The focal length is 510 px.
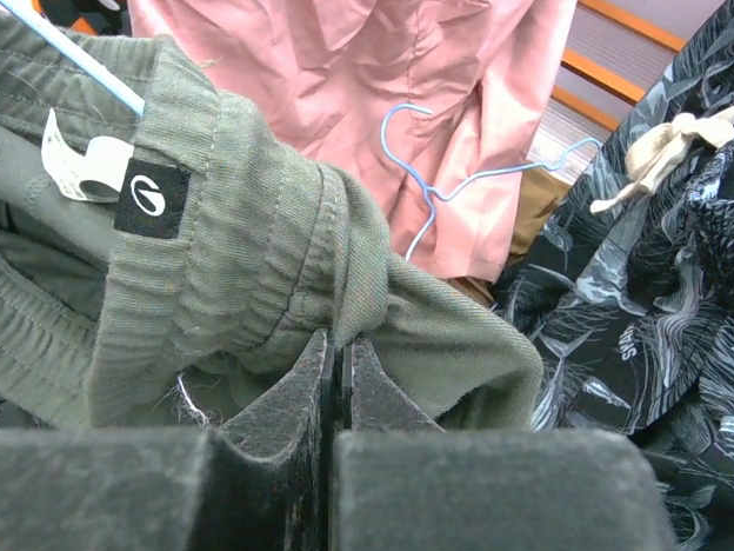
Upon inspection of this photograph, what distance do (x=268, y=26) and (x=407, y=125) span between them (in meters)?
0.187

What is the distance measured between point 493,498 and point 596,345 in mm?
310

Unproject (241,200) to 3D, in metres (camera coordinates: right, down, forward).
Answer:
(-0.033, -0.019, 0.133)

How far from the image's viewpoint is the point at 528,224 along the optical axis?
530 millimetres

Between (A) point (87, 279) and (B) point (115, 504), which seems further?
(A) point (87, 279)

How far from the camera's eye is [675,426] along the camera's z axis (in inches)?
7.88

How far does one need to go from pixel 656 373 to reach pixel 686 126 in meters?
0.150

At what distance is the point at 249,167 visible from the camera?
133 millimetres

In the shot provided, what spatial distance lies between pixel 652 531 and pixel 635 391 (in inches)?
8.65

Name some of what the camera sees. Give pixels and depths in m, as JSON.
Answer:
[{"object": "shorts", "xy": [251, 214], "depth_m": 0.135}, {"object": "white label", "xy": [92, 161], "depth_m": 0.160}]

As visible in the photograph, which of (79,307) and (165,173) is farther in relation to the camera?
(79,307)

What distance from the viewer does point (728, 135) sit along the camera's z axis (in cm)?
25.5

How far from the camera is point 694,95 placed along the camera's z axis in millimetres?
351

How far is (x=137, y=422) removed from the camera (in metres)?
0.170

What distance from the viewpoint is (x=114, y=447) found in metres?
0.033

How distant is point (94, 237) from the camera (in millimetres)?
167

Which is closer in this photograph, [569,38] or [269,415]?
[269,415]

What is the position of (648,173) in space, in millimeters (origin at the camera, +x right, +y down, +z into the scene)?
(160, -58, 288)
